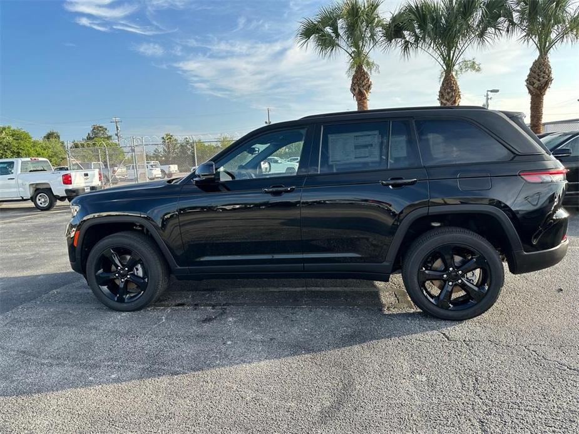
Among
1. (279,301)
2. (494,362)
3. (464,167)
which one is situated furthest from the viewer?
(279,301)

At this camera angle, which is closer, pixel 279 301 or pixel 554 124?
pixel 279 301

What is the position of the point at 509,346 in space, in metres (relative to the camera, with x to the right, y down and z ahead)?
(1.73, 1.02, 2.96)

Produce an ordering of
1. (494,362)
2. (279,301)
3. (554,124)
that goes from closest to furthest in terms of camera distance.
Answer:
1. (494,362)
2. (279,301)
3. (554,124)

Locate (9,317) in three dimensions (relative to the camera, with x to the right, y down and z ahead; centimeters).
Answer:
(-293, 105, 394)

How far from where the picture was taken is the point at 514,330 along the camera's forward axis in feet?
10.5

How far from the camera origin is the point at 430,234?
134 inches

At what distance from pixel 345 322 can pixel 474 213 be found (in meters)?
1.52

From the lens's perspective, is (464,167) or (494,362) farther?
(464,167)

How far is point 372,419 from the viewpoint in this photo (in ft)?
7.33

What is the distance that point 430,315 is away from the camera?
347 centimetres

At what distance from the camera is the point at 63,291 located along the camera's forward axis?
4672 millimetres

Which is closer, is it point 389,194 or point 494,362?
point 494,362

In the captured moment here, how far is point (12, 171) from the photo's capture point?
13133 mm

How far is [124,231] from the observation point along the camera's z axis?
154 inches

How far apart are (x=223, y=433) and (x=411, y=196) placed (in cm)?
233

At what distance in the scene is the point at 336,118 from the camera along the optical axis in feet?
11.7

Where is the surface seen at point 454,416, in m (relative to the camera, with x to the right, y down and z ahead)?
(0.98, 1.19, 2.24)

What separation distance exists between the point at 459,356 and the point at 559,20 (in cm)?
1317

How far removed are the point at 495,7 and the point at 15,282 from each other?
1423 centimetres

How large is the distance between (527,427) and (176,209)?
10.3 feet

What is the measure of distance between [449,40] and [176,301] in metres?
12.3

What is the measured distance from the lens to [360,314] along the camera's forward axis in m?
3.64
